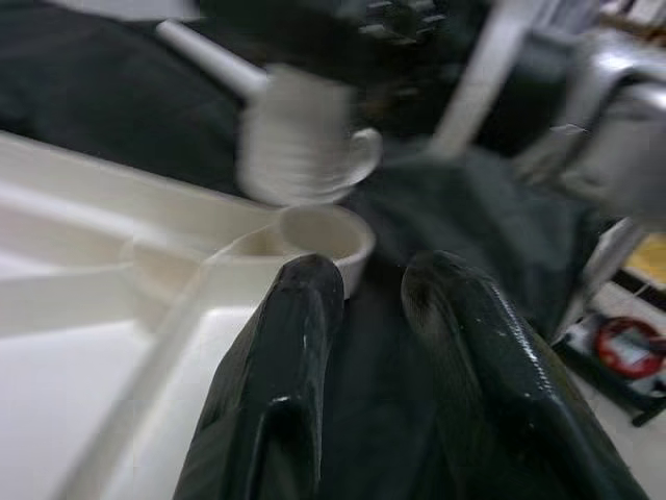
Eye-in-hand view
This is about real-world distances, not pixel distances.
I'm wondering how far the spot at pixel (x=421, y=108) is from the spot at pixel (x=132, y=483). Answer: Straight line: 15.2 centimetres.
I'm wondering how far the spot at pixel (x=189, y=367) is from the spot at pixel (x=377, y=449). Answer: Straight line: 8.9 centimetres.
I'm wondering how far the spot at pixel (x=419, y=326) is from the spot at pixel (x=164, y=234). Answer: Straight line: 20.8 centimetres.
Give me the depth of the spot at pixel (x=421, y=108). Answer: Estimated at 12.9 centimetres.
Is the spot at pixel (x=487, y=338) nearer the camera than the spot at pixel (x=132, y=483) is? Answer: yes
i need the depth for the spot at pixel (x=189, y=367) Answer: It's about 18.3 centimetres away.
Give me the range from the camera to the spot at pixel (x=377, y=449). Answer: 18.5 centimetres or so.
